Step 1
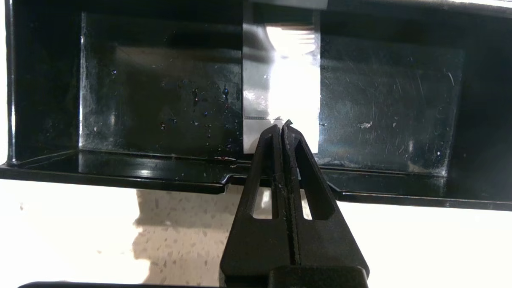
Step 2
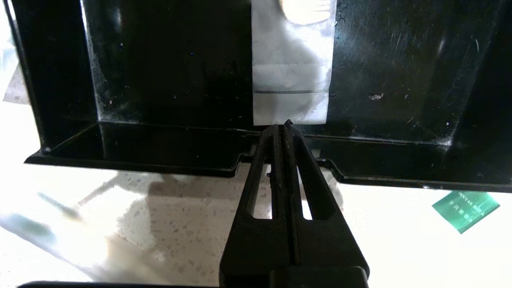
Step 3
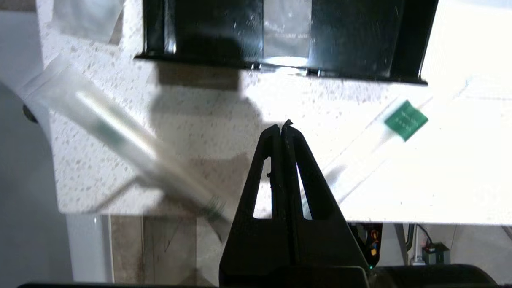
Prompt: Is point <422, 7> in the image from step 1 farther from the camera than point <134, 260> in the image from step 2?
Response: No.

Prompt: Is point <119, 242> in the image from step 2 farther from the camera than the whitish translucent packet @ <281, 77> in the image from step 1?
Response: Yes.

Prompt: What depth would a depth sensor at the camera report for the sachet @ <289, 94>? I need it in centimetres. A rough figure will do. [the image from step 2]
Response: 14 centimetres.

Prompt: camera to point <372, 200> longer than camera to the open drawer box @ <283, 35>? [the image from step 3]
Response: Yes.

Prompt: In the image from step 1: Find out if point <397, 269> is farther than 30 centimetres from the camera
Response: No.

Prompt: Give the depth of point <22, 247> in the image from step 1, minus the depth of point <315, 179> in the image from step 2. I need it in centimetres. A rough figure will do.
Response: 5 centimetres.

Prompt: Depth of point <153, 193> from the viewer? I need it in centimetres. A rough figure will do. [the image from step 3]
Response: 26 centimetres.

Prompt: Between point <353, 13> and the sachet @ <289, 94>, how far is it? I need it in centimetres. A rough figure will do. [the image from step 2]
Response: 5 centimetres.

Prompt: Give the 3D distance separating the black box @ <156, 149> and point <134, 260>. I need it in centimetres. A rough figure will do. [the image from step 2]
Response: 10 centimetres.

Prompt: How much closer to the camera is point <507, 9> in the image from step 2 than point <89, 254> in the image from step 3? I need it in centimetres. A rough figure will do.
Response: 39 centimetres.

